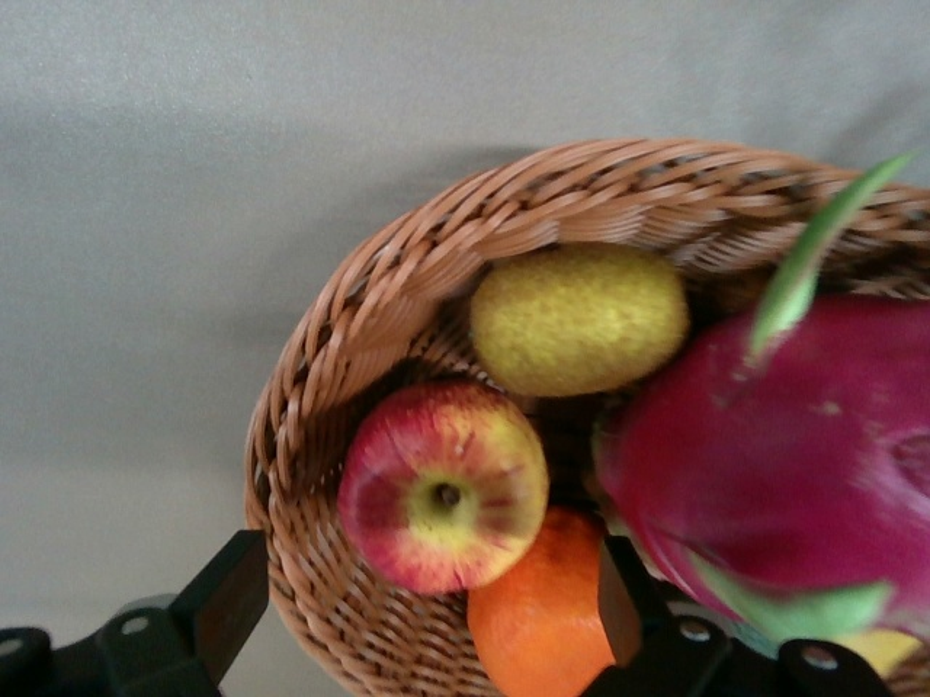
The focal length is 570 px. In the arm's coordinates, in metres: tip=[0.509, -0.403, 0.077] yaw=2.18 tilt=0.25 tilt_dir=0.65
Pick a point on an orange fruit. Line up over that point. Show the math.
Orange fruit: at (545, 626)
Spot straight below the gripper: (436, 539)
Gap right in the picture ≈ 0.035 m
Gap up in the picture ≈ -0.037 m
Picture right, in the arm's axes = (cos(yaw), sin(yaw)) = (cos(2.18), sin(2.18)) = (-0.572, 0.820)
Picture up, in the arm's axes = (-sin(yaw), cos(yaw)) = (-0.820, -0.572)
Move = gap right * picture right + gap up * picture up = 0.035 * (-0.572, 0.820) + (-0.037) * (-0.820, -0.572) = (0.010, 0.050) m
Goal = tip + move = (0.509, -0.403) + (0.010, 0.050) = (0.519, -0.353) m
Length of the move = sqrt(0.010^2 + 0.050^2) = 0.051 m
Lined up before moving (within 0.02 m)? 0.051 >= 0.02, so no
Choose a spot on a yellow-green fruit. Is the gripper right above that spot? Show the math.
Yellow-green fruit: at (577, 318)
Spot straight below the gripper: (436, 539)
Gap right in the picture ≈ 0.042 m
Gap up in the picture ≈ 0.069 m
Picture right, in the arm's axes = (cos(yaw), sin(yaw)) = (cos(2.18), sin(2.18)) = (-0.572, 0.820)
Picture up, in the arm's axes = (-sin(yaw), cos(yaw)) = (-0.820, -0.572)
Move = gap right * picture right + gap up * picture up = 0.042 * (-0.572, 0.820) + 0.069 * (-0.820, -0.572) = (-0.081, -0.005) m
Goal = tip + move = (0.509, -0.403) + (-0.081, -0.005) = (0.428, -0.408) m
Length of the move = sqrt((-0.081)^2 + (-0.005)^2) = 0.081 m
Lined up (within 0.02 m)? 0.081 >= 0.02, so no
